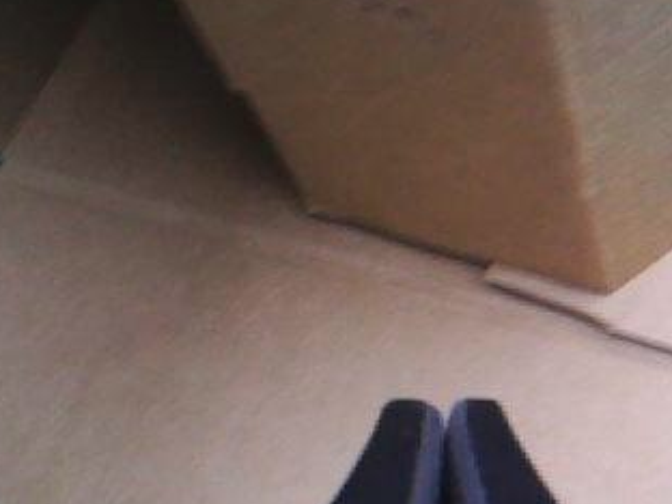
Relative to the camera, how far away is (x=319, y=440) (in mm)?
315

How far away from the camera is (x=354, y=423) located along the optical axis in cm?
31.4

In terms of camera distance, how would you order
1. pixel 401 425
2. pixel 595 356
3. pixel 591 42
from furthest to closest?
pixel 595 356 → pixel 591 42 → pixel 401 425

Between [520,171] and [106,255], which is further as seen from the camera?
[106,255]

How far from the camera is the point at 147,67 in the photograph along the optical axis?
1.302 ft

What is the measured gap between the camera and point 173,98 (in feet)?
1.27

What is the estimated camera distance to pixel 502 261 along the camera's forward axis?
1.034 ft

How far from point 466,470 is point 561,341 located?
212 mm

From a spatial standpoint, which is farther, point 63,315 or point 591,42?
point 63,315

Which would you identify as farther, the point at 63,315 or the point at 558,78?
the point at 63,315

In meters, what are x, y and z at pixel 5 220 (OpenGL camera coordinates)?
(-0.115, 0.011, -0.387)

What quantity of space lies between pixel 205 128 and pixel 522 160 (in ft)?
0.50

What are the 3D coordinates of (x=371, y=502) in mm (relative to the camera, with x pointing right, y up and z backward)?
(3, -22, -95)

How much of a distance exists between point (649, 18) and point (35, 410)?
0.753 feet

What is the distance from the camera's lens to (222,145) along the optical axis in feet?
1.22

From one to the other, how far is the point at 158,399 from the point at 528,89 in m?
0.17

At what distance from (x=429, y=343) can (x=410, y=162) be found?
0.197ft

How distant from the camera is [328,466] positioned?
0.31 m

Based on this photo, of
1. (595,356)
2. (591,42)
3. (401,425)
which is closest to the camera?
(401,425)

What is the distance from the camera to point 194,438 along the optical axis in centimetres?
32.8

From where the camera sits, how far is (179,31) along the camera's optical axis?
400 mm

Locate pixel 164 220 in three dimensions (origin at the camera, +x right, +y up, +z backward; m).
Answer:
(-0.058, 0.011, -0.366)

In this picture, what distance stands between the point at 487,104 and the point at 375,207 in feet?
0.29
